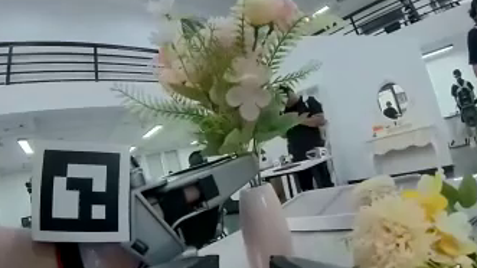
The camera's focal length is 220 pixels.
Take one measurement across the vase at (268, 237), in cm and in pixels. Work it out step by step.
Real span: about 5.5 cm
Edge pixels: (243, 244), (291, 232)
Span in the image = sqrt((291 - 243)^2 + (244 - 232)^2) = 49 px
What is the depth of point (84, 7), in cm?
322.3
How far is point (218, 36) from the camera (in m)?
0.168
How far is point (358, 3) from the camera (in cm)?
612.6
